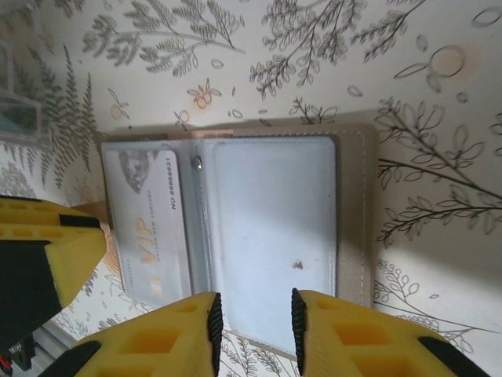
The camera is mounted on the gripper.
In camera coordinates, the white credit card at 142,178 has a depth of 0.159 m.
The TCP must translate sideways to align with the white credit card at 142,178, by 0.058 m left.
